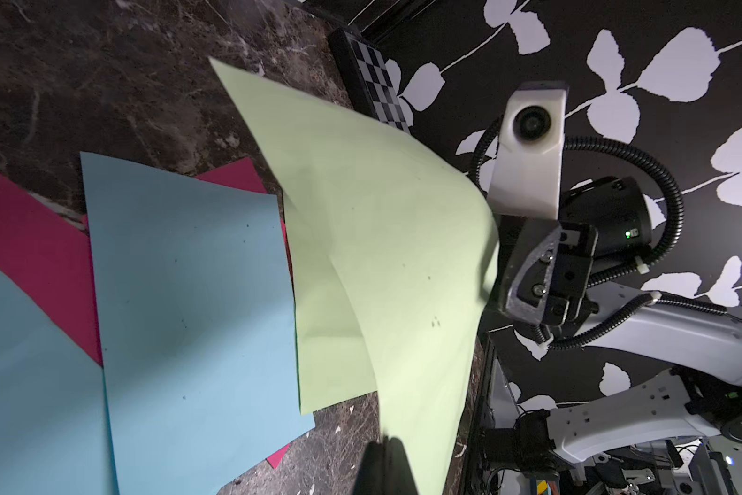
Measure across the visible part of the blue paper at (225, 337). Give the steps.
Real size: about 13.9 cm
Opposite edges: (102, 351), (294, 330)
Apparent size = sqrt((294 - 102)^2 + (351 - 330)^2) = 193 px
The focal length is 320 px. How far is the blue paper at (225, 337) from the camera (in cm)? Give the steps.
Distance = focal length * real size / apparent size = 320 * 13.9 / 193 = 23.0 cm
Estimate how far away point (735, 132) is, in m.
0.544
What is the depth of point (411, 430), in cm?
10.3
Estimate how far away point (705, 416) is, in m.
0.337
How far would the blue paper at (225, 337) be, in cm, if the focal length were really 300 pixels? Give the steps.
Distance = focal length * real size / apparent size = 300 * 13.9 / 193 = 21.6 cm
